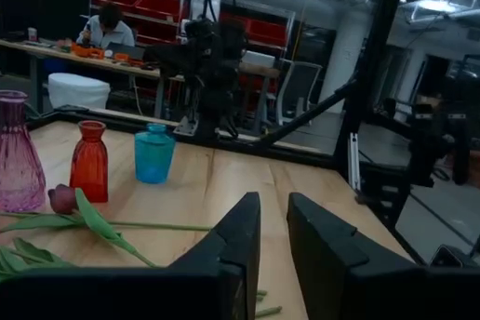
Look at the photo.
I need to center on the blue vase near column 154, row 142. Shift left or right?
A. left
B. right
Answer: A.
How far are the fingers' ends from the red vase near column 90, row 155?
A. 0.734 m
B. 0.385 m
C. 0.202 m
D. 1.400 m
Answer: B.
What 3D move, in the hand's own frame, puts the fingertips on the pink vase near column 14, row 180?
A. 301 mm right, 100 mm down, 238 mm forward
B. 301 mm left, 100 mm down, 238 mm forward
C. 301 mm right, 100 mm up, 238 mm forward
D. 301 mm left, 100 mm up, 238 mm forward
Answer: B.
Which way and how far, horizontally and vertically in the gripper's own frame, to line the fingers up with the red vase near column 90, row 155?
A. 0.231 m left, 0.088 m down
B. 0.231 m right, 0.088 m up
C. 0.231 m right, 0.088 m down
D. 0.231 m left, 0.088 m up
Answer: A.
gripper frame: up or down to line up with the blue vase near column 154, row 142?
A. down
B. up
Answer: A.
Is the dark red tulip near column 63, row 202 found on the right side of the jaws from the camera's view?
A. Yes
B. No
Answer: B.
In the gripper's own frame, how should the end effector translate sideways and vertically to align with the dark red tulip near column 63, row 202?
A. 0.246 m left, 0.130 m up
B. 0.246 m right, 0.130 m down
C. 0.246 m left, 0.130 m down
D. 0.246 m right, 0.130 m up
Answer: C.
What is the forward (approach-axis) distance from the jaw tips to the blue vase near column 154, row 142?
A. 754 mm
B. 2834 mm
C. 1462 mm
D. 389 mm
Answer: D.
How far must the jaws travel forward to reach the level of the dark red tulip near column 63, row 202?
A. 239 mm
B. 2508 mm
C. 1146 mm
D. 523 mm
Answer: A.
